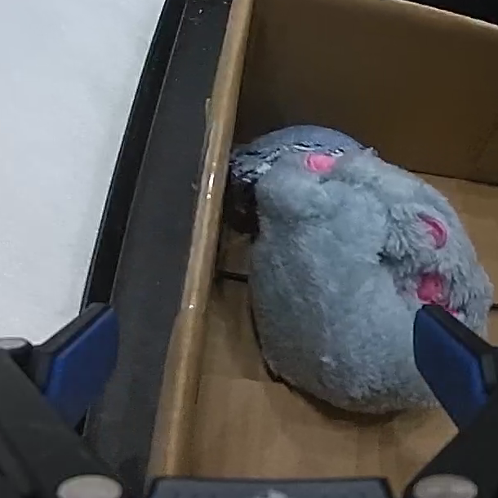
What does the fluffy grey plush toy at (358, 242) measure across? 8.1 cm
What depth would a depth sensor at the camera report for the fluffy grey plush toy at (358, 242)? 17.7 cm
